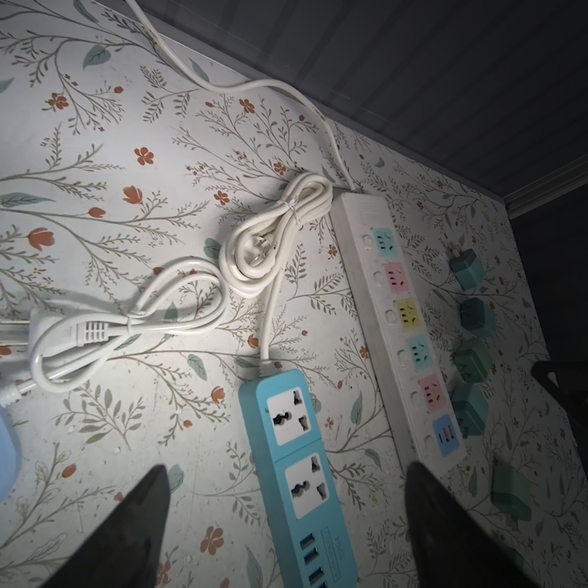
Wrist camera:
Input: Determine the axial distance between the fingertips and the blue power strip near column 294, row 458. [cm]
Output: 11.2 cm
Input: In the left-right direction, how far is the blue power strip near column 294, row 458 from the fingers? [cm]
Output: right: 0.8 cm
